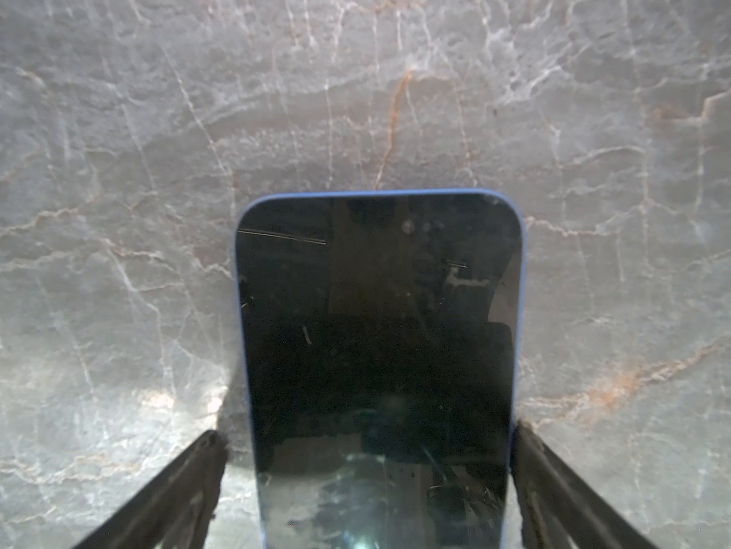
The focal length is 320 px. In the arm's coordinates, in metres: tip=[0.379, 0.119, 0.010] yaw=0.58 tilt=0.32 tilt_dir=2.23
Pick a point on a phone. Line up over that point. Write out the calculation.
Phone: pixel (378, 281)
Where the gripper would land: (360, 450)
Error right in the picture ~ 0.005 m
Error up in the picture ~ 0.049 m
Picture right, in the arm's axes = (cos(yaw), sin(yaw)) = (cos(0.58), sin(0.58)) = (0.836, 0.548)
Picture up, in the arm's axes = (-sin(yaw), cos(yaw)) = (-0.548, 0.836)
Move = error right * picture right + error up * picture up = 0.005 * (0.836, 0.548) + 0.049 * (-0.548, 0.836) = (-0.023, 0.044) m
Goal = tip + move = (0.379, 0.119) + (-0.023, 0.044) = (0.356, 0.163) m
Distance to move = sqrt((-0.023)**2 + 0.044**2) = 0.050 m
Lined up already (within 0.02 m)? 0.050 >= 0.02, so no
